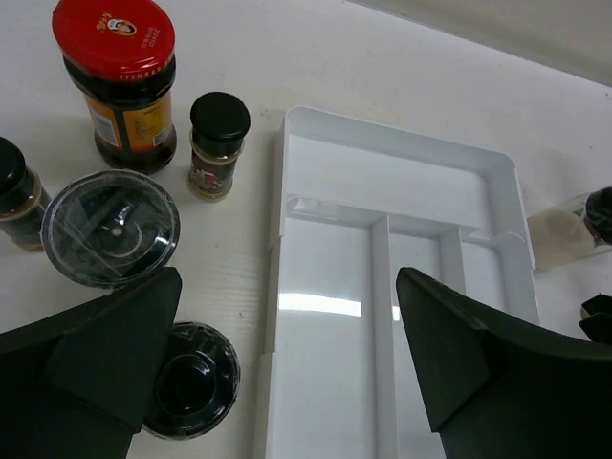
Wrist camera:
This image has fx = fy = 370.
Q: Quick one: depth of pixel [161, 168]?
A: 33.0 centimetres
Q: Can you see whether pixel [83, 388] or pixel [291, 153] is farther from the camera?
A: Pixel [291, 153]
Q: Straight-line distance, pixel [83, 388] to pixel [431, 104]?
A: 48.7 centimetres
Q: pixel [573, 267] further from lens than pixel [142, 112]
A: Yes
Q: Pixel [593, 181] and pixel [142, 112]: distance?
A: 58.5 centimetres
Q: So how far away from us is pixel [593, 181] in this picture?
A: 51.8 centimetres
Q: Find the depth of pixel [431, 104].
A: 47.1 centimetres
